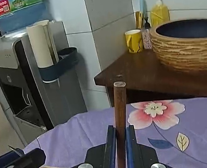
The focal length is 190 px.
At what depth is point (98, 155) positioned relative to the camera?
92mm

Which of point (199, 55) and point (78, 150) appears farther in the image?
point (199, 55)

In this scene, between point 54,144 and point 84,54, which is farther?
point 84,54

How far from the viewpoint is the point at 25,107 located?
1.020 meters

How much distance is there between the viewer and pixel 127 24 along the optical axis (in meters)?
1.008

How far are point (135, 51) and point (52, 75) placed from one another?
45.5cm

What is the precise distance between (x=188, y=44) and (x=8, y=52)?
66.1 cm

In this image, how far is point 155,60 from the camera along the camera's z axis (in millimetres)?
826

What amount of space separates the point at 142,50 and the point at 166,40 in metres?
0.371

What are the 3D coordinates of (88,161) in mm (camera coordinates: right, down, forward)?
(-8, 38, 90)

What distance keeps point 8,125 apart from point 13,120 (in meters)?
0.039

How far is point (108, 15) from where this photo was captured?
868 millimetres

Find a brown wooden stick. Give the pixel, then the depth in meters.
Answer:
[120,105], 0.121 meters

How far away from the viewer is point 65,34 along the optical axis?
0.876 meters

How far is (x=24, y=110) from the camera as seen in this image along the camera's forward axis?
3.297 ft

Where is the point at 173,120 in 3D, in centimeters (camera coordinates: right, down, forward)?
(17.6, 9.3, 45.9)

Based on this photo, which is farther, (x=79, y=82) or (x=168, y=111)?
(x=79, y=82)

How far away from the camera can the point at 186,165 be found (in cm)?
32.9
